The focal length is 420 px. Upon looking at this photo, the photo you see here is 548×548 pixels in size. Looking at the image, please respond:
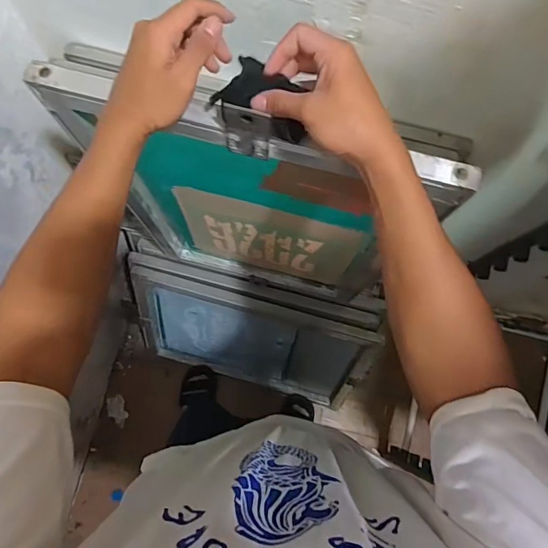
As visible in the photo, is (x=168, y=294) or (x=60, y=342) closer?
(x=60, y=342)

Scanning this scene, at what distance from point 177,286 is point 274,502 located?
836 millimetres

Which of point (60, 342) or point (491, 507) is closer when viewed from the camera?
point (491, 507)

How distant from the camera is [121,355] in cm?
144.8

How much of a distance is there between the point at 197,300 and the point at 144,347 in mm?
406

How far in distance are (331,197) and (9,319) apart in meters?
0.38

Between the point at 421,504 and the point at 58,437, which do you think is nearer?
the point at 58,437

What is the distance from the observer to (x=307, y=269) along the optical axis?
3.026ft

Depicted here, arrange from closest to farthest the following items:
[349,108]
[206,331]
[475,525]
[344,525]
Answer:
1. [475,525]
2. [344,525]
3. [349,108]
4. [206,331]

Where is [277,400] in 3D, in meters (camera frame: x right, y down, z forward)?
(0.012, 0.428, 1.431)

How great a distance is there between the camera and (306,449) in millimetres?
462

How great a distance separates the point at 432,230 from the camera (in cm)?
34.4

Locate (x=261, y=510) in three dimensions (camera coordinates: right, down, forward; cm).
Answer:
(-0.9, 18.7, 33.2)

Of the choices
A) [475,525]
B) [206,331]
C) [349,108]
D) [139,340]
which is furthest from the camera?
[139,340]

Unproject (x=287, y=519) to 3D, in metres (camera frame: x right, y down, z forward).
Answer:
(0.010, 0.187, 0.320)

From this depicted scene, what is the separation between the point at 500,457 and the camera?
28.8 centimetres

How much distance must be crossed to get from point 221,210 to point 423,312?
1.484 ft

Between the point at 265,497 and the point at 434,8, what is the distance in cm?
54.7

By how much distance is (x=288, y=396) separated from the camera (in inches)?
55.77

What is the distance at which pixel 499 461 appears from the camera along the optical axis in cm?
28.7

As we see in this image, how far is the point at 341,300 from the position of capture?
3.359ft

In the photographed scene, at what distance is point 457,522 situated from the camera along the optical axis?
0.925ft

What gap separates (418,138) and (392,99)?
0.285 feet
